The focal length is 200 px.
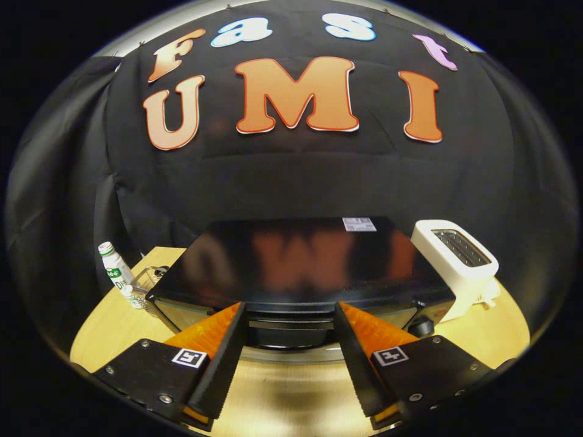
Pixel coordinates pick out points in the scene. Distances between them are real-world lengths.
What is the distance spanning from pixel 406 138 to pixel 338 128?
242 mm

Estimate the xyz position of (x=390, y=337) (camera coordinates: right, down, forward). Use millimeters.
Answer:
(51, 68, 74)

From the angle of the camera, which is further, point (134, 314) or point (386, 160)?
point (386, 160)

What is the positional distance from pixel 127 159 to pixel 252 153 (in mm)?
624

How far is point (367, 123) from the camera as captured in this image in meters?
0.547

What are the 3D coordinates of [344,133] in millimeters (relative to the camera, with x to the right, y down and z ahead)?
(169, -312, 566)

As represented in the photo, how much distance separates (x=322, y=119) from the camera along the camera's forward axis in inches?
21.83

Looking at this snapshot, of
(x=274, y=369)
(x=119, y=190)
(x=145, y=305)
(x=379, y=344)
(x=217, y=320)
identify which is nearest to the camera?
(x=379, y=344)

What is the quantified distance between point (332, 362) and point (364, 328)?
7.07 inches

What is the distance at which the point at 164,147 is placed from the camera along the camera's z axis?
0.625 meters

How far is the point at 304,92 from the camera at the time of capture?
51.5 cm

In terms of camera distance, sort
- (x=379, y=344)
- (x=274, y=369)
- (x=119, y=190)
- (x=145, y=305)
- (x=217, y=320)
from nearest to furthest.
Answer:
(x=379, y=344)
(x=217, y=320)
(x=274, y=369)
(x=145, y=305)
(x=119, y=190)

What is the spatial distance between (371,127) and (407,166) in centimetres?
20.0

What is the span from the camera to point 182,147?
621mm

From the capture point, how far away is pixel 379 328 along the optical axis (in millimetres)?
87

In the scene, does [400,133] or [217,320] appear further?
[400,133]

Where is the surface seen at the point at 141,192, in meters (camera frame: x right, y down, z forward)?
(-0.676, -0.143, 0.712)

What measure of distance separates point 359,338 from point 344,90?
2.299 ft

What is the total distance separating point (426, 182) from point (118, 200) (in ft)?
4.263

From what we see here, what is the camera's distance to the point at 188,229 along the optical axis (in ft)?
2.517

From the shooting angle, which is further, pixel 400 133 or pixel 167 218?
pixel 167 218

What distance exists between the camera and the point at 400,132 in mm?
540

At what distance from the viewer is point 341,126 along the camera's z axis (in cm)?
55.7
